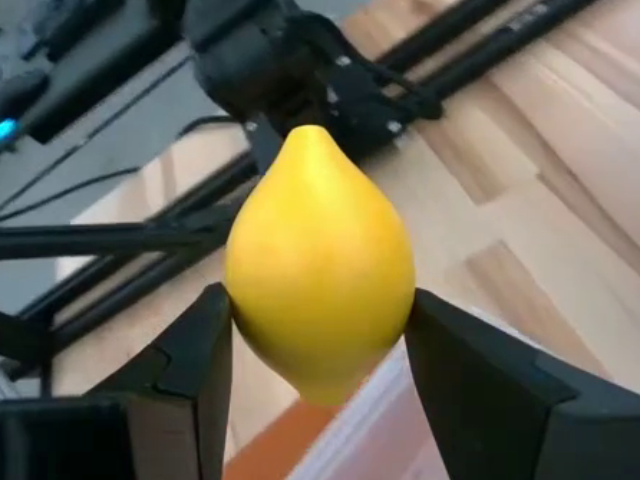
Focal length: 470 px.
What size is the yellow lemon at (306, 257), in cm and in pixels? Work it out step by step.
Real size ≈ 4.4 cm
Opposite edges: (246, 199), (395, 343)
Size in pixels = √((395 − 246)² + (343 − 199)²) = 207 px
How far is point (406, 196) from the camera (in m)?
0.355
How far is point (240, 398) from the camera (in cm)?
34.5
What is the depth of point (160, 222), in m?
0.406
